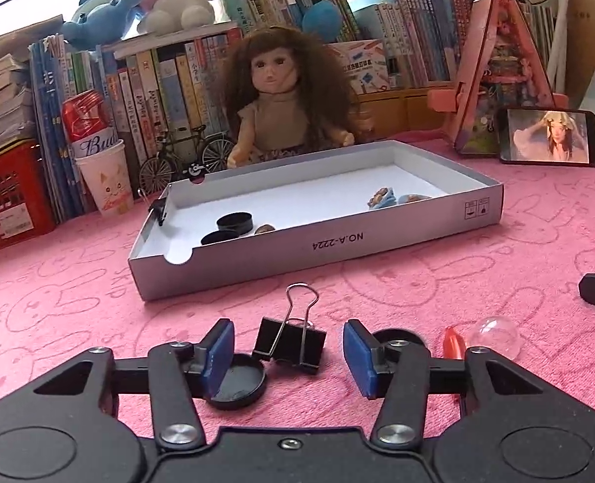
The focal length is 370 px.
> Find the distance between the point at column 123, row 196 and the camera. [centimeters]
It's 49.1cm away.
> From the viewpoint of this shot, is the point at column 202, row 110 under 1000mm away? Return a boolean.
true
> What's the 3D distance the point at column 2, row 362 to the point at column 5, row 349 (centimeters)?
Just about 1.8cm.
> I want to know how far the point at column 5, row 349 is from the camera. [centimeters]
Its depth is about 21.2cm.
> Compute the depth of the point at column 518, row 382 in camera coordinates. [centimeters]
7.7cm, roughly.
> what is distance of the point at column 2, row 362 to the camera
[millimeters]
Approximately 197mm.
